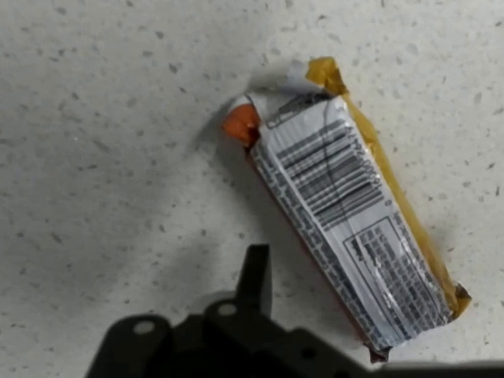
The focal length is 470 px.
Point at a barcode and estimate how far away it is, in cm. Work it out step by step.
Pixel: (334, 179)
Edges: (310, 135), (354, 215)
Apparent size = √((354 − 310)² + (215 − 135)²) = 91 px
Actual size ≈ 3.2 cm
Distance from the camera = focal length × actual size ÷ apparent size = 470 × 3.2 ÷ 91 = 16.5 cm
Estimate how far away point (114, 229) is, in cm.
19.3
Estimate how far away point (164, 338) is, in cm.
10.6
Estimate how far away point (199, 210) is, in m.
0.191
